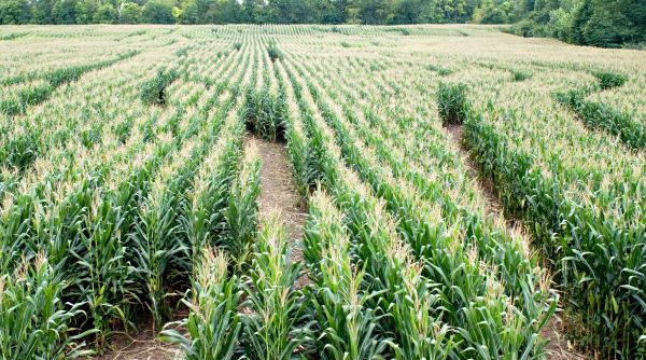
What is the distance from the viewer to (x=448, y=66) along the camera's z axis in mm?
25453

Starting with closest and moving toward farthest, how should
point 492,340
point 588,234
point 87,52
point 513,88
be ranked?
point 492,340 < point 588,234 < point 513,88 < point 87,52

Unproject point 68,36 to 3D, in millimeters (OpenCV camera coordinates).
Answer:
(-34351, -19391, 60938)

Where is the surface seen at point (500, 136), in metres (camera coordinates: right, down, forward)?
(3.80, -0.94, 9.70)

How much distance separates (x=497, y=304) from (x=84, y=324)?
410 centimetres

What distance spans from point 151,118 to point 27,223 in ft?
24.0

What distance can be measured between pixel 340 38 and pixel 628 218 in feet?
217

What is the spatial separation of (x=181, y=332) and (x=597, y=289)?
429 cm

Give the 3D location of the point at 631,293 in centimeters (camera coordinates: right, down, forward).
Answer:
(282, 104, 413)

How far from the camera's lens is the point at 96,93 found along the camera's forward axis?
595 inches

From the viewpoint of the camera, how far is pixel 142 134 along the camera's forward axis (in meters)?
9.75

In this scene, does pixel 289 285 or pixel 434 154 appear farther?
pixel 434 154

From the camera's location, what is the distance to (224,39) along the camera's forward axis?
63.1 metres

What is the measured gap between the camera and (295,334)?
3615mm

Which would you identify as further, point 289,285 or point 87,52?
point 87,52

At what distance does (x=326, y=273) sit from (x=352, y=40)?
6260 cm

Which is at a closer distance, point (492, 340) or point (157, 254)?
point (492, 340)

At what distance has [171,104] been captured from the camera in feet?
48.3

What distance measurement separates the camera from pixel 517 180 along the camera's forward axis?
798 centimetres

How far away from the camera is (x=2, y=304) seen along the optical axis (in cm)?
331

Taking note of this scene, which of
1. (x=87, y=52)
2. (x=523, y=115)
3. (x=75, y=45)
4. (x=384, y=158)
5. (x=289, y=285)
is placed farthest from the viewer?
(x=75, y=45)

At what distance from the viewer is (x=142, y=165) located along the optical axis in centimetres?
643

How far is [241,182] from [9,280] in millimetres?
3320
